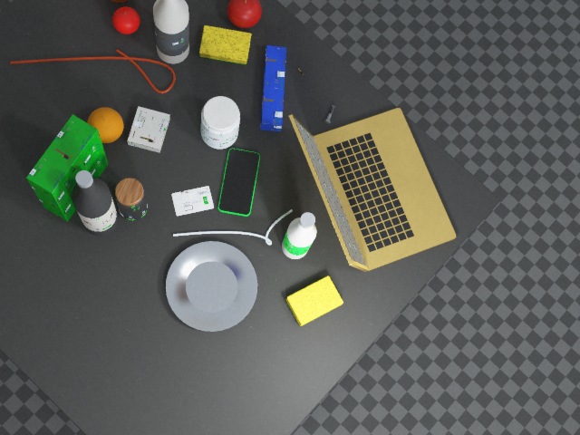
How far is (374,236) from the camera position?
1959 millimetres

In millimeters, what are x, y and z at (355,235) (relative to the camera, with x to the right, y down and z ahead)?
(148, 40, 1957)

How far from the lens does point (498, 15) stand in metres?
3.076

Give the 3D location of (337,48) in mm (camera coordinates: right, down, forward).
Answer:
(163, -579, 2977)

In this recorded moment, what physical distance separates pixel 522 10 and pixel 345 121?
1.362 m

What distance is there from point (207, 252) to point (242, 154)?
0.242 m

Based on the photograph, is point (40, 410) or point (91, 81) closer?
point (91, 81)

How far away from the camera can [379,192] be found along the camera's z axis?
1.989 metres

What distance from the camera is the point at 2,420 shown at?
8.363 feet

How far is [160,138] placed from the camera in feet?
6.401

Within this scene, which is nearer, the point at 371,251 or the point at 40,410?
the point at 371,251

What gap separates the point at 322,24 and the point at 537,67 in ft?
2.527

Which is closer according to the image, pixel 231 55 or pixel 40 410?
pixel 231 55

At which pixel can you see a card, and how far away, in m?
(192, 200), 1.949 m

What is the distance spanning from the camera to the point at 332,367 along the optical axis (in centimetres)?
188.5

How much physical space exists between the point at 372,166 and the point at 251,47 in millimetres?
406

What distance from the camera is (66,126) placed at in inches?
68.37

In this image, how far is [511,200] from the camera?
2898 mm
